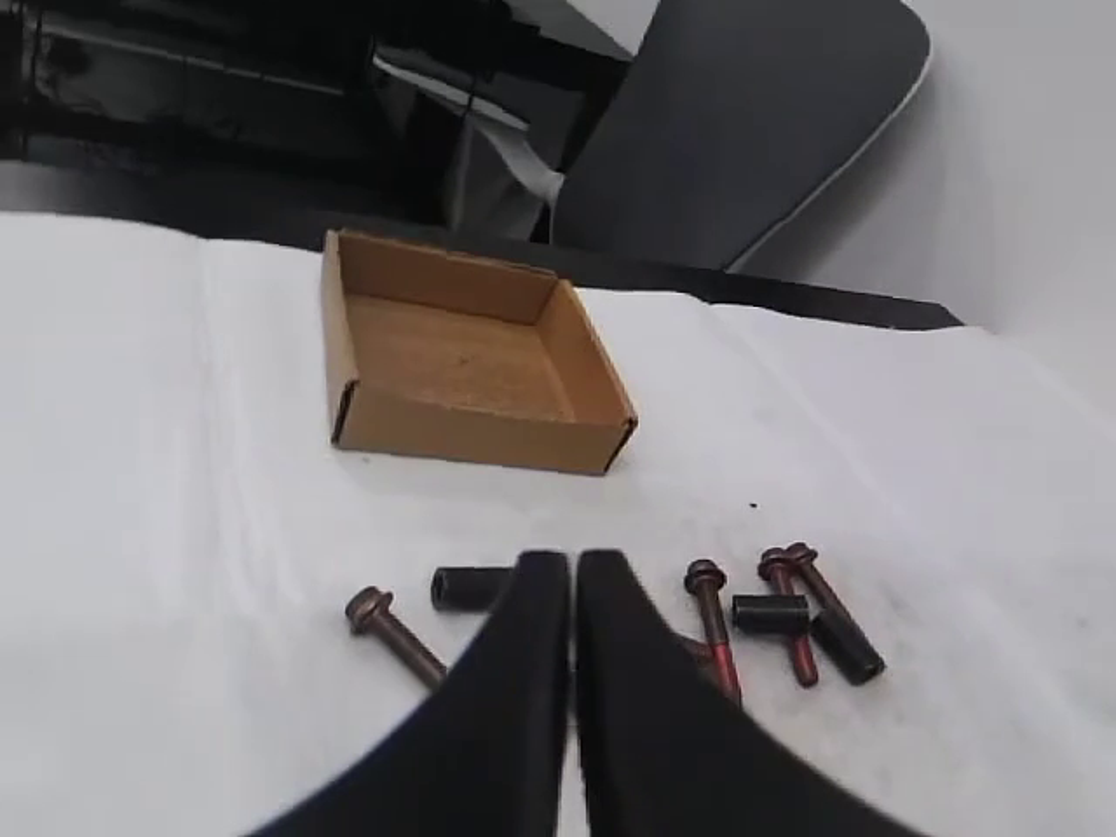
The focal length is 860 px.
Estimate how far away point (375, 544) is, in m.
0.37
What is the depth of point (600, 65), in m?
1.42
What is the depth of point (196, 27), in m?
2.39
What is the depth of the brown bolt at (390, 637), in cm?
31.7
